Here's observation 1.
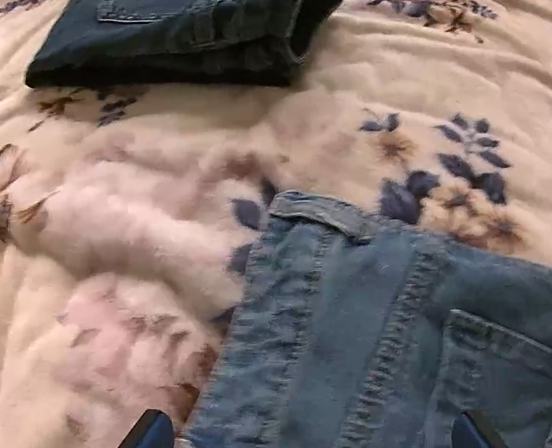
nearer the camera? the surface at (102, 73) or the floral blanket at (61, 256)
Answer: floral blanket at (61, 256)
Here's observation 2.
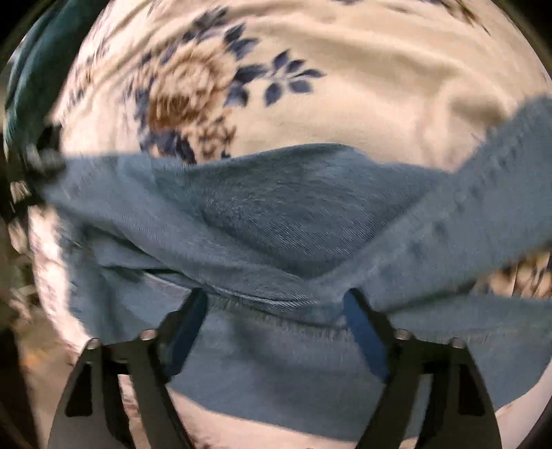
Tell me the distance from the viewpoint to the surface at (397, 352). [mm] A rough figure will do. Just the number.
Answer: 59
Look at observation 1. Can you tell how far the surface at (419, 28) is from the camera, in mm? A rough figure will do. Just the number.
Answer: 322
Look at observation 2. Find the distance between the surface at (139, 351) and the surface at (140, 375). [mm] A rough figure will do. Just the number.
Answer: 13
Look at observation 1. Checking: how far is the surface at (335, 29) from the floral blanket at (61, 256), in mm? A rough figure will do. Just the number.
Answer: 293
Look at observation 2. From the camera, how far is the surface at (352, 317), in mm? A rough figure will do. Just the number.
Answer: 90
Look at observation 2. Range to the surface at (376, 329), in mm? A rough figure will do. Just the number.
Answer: 71
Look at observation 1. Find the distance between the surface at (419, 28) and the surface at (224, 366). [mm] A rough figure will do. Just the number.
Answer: 348
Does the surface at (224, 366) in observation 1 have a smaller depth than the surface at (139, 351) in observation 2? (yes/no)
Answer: no
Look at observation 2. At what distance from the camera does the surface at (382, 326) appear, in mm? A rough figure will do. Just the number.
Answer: 72
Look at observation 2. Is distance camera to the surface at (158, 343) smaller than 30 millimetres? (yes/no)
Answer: no
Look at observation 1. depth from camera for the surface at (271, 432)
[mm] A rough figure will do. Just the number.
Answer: 155
